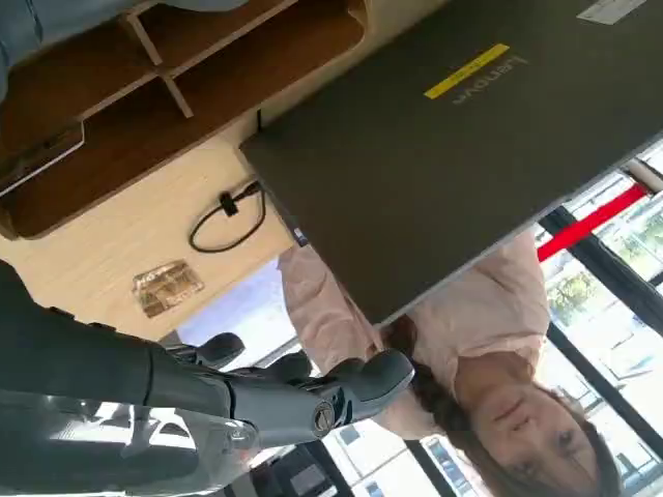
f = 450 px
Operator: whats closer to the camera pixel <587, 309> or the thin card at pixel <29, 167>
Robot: the thin card at pixel <29, 167>
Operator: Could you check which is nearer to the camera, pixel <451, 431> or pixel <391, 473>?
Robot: pixel <451, 431>
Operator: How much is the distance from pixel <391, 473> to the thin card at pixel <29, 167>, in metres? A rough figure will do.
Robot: approx. 3.6 metres
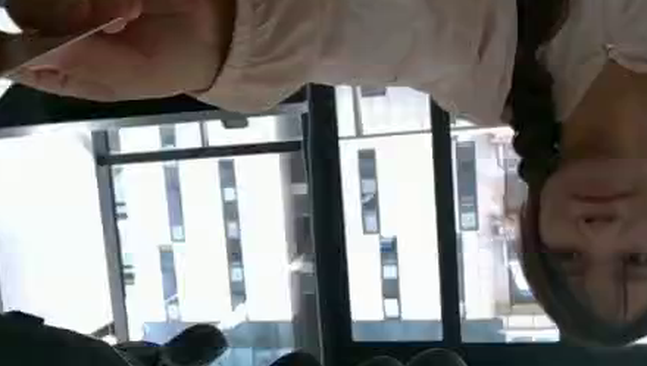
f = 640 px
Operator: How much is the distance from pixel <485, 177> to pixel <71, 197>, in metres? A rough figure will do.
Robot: approx. 2.2 metres
